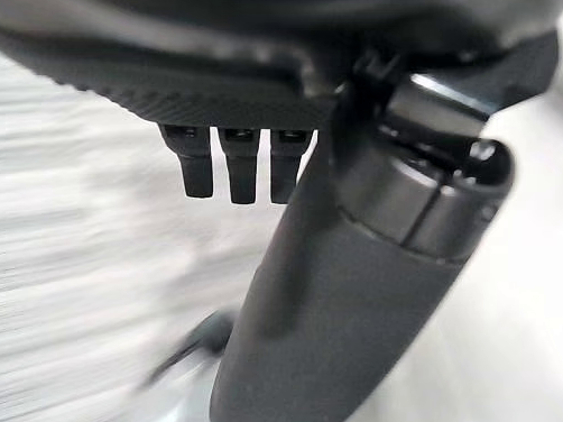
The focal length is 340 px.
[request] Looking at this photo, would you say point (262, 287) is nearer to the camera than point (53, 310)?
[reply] yes
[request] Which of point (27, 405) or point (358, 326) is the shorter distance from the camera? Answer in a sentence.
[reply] Point (358, 326) is closer to the camera.
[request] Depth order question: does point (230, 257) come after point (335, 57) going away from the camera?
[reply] yes
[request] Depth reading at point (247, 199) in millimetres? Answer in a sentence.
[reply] I'd estimate 146mm.
